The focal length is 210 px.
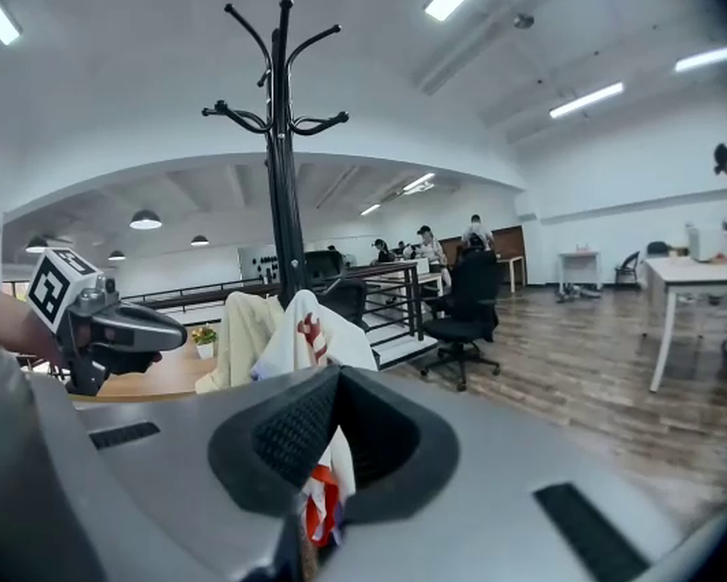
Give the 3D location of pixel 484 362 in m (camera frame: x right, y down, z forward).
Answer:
(1.045, 0.629, 1.653)

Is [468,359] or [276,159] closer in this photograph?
[276,159]

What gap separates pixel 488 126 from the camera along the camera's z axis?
2.795m

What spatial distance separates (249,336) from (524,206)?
5.304m

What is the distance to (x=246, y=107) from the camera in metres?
1.263

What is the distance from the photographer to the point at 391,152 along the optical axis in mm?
1956

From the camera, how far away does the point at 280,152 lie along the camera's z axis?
308 millimetres

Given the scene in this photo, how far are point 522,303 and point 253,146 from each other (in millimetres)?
4381

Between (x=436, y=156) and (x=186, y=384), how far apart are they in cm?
309.3

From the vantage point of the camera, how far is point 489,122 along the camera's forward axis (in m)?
2.721

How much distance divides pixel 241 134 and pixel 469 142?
3.196 meters

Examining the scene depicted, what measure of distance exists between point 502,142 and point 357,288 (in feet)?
14.593

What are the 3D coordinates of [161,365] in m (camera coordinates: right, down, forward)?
(-0.856, 0.353, 0.637)

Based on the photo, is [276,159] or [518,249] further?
[518,249]

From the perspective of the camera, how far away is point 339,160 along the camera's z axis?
182.3 centimetres

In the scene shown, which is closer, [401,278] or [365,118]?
[365,118]

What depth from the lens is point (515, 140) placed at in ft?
10.197

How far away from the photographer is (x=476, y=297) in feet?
6.003

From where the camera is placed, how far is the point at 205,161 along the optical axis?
4.089ft

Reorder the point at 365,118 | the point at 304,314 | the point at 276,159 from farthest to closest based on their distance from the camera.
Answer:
the point at 365,118, the point at 276,159, the point at 304,314

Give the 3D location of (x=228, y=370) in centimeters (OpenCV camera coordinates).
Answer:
(-26.4, 16.7, 35.4)

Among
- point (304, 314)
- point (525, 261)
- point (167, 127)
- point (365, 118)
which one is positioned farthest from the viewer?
point (525, 261)

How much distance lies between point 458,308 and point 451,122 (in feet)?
8.983
